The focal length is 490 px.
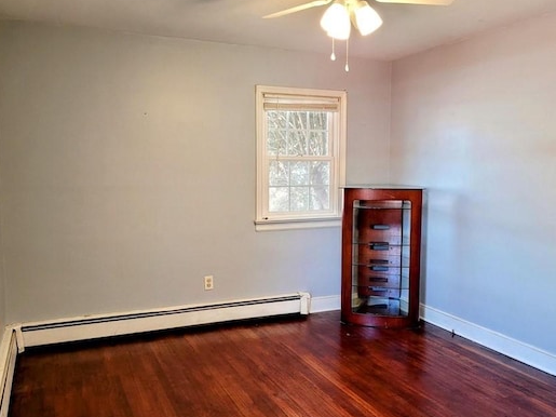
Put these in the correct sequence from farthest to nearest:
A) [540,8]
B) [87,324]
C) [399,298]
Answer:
[399,298], [87,324], [540,8]

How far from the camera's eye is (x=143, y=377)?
2970 mm

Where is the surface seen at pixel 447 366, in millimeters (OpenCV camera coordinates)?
(1095, 1021, 3109)

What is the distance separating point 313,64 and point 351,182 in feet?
3.48

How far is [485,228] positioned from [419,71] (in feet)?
4.78

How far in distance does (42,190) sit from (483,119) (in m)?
3.13

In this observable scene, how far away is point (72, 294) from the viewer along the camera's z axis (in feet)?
11.6

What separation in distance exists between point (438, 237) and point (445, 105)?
1042mm

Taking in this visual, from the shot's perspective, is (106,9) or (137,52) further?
(137,52)

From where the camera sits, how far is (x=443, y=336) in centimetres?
369

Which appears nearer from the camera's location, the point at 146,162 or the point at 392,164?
the point at 146,162

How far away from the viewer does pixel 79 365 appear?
3156 millimetres

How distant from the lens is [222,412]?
253 cm

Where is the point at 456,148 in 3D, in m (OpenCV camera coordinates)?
(1.36, -0.46, 3.73)

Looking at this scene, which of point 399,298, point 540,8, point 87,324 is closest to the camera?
point 540,8

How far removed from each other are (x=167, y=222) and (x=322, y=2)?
6.69 feet

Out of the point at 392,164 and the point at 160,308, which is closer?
the point at 160,308

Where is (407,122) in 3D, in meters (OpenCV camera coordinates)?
(1.13, -0.75, 4.28)

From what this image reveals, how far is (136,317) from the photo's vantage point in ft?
12.2

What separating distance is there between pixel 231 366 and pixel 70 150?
187 cm

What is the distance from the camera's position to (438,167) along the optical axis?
12.9 feet

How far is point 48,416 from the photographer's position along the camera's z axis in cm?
250

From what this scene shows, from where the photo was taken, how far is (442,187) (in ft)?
12.8
